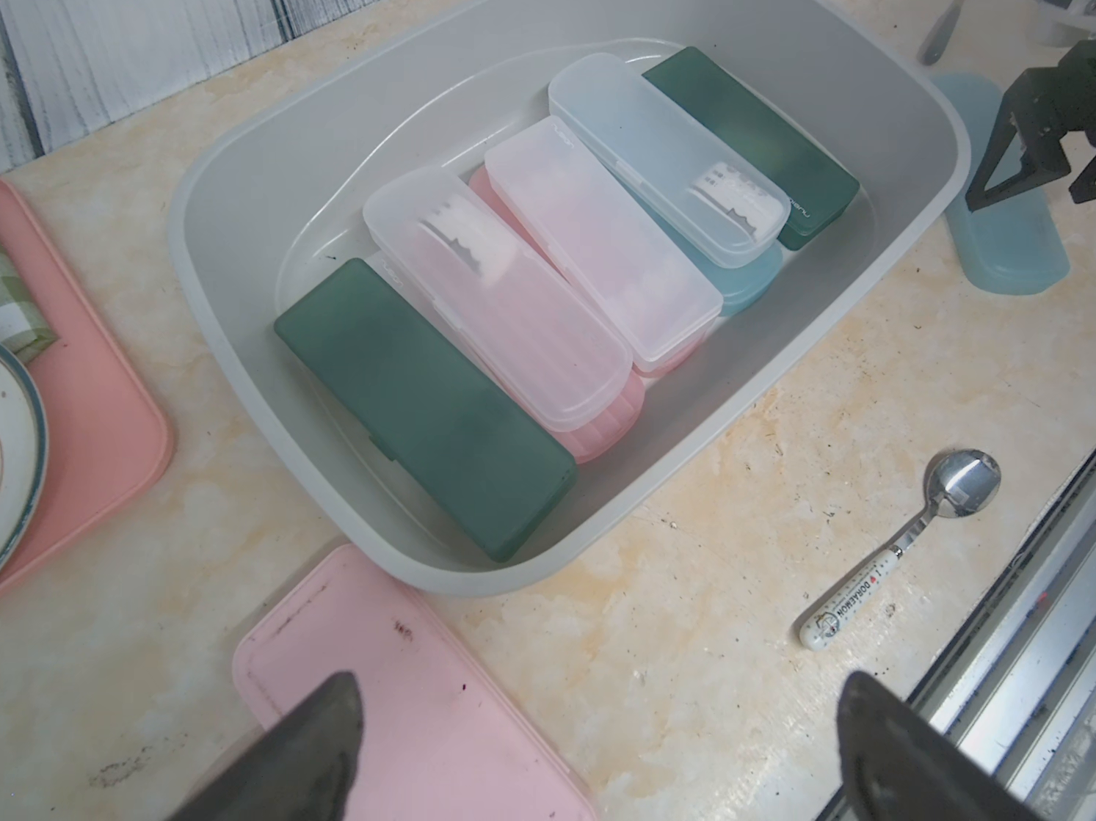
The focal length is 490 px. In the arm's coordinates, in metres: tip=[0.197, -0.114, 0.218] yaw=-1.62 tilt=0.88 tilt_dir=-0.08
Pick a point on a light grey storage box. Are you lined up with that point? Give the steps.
Light grey storage box: at (433, 97)
Going straight down, the gripper lands at: (570, 649)
Error right in the image: about -0.104 m
Error up in the image: about 0.349 m
Image right, in the arm's axes = (cos(yaw), sin(yaw)) = (cos(-1.62), sin(-1.62)) = (-0.049, -0.999)
Image up, in the arm's axes = (-sin(yaw), cos(yaw)) = (0.999, -0.049)
Move = error right * image right + error up * image up = -0.104 * (-0.049, -0.999) + 0.349 * (0.999, -0.049) = (0.354, 0.087) m
Target = tip + move = (0.197, -0.114) + (0.354, 0.087) = (0.551, -0.027) m
Distance to move = sqrt(0.354^2 + 0.087^2) = 0.365 m
Lined up (within 0.02 m)? 0.365 >= 0.02, so no
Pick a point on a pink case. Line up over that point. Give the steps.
Pink case: at (453, 758)
Going straight down, the gripper lands at: (570, 649)
Error right in the image: about -0.059 m
Error up in the image: about -0.045 m
Image right, in the arm's axes = (cos(yaw), sin(yaw)) = (cos(-1.62), sin(-1.62)) = (-0.049, -0.999)
Image up, in the arm's axes = (-sin(yaw), cos(yaw)) = (0.999, -0.049)
Move = error right * image right + error up * image up = -0.059 * (-0.049, -0.999) + (-0.045) * (0.999, -0.049) = (-0.042, 0.061) m
Target = tip + move = (0.197, -0.114) + (-0.042, 0.061) = (0.155, -0.053) m
Distance to move = sqrt((-0.042)^2 + 0.061^2) = 0.074 m
Already lined up (within 0.02 m)? 0.074 >= 0.02, so no
